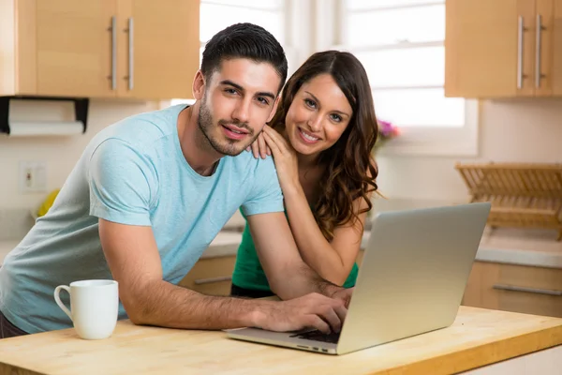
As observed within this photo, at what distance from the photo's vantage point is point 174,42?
3.63 meters

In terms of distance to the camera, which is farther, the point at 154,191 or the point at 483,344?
the point at 154,191

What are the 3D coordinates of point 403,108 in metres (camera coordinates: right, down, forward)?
(0.62, -0.40, 4.32)

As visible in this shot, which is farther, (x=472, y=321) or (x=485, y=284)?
(x=485, y=284)

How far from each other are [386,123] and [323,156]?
1691 mm

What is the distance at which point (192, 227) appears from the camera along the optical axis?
6.64 feet

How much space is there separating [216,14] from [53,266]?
244 centimetres

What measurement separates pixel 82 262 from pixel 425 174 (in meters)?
2.49

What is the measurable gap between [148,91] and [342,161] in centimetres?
128

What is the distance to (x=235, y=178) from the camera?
2064 mm

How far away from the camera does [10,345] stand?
58.0 inches

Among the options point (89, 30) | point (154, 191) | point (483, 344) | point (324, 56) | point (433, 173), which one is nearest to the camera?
point (483, 344)

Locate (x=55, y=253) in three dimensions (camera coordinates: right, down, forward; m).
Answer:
(-0.53, 0.15, 2.01)

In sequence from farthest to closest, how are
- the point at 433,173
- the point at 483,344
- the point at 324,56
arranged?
the point at 433,173 > the point at 324,56 > the point at 483,344

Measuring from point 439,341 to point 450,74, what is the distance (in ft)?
7.61

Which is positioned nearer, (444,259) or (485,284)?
(444,259)

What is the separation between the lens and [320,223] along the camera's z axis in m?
2.52

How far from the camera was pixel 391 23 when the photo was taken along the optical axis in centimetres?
437

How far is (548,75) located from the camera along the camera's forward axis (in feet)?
11.3

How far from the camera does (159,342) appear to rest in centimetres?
151

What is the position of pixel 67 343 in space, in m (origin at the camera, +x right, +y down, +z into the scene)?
(-0.37, 0.27, 1.49)

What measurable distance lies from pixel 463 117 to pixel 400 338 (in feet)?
8.89

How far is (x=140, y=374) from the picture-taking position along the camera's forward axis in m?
1.29
